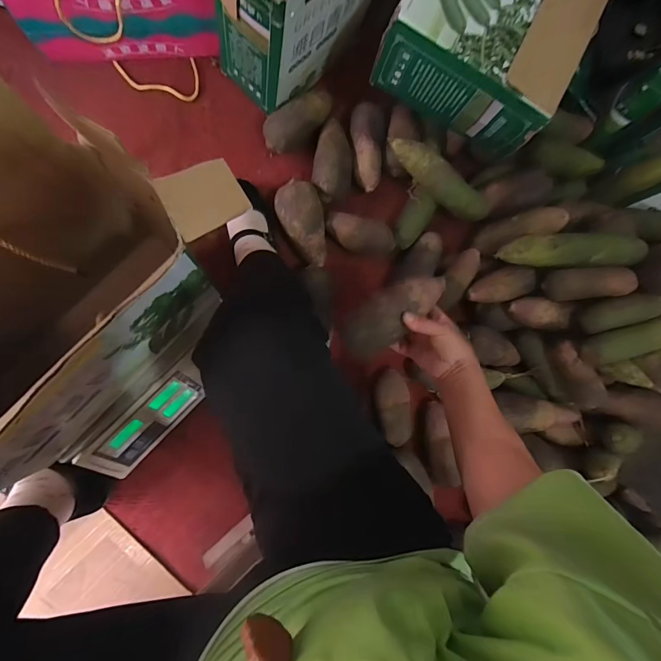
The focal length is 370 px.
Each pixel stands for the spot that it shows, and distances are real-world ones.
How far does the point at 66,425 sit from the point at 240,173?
0.53 meters

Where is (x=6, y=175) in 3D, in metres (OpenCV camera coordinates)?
(-0.270, -0.129, 0.310)

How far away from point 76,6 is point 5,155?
1.533 feet

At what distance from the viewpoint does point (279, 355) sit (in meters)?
0.38

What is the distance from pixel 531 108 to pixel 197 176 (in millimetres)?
495

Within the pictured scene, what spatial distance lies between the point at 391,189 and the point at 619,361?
0.55 metres

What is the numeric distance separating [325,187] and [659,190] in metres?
0.62

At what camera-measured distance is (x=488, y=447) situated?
1.321 feet

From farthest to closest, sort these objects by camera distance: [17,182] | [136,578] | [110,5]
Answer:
[136,578] > [110,5] > [17,182]

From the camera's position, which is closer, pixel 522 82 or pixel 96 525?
pixel 522 82

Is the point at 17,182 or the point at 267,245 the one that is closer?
the point at 17,182

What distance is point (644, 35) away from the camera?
2.660ft

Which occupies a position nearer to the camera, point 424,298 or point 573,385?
point 424,298

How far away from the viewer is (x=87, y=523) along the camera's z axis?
25.63 inches

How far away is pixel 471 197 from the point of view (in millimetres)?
710

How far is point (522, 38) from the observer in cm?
53.7

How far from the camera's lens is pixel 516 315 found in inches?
28.06

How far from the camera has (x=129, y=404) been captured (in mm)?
576

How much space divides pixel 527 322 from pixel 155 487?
29.57 inches

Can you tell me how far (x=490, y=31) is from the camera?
529 millimetres

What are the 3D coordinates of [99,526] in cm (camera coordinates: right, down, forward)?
(-40.6, 34.4, 65.2)

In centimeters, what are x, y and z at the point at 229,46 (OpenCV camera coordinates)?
(-17.0, -47.8, 62.6)

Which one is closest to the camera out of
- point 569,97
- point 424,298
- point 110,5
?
point 424,298
